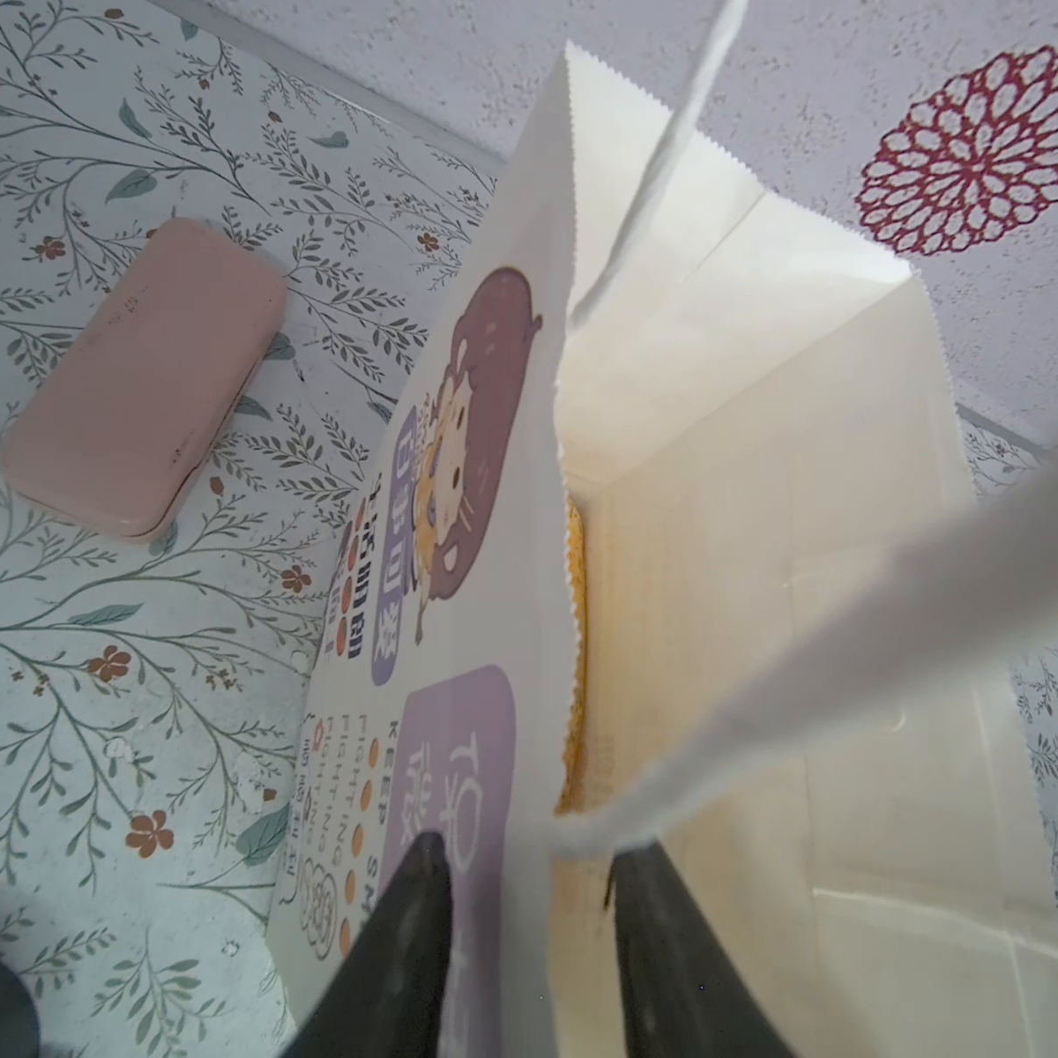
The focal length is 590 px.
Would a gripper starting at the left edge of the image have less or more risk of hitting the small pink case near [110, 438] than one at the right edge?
More.
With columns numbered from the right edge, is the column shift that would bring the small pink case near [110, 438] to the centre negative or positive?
Negative.
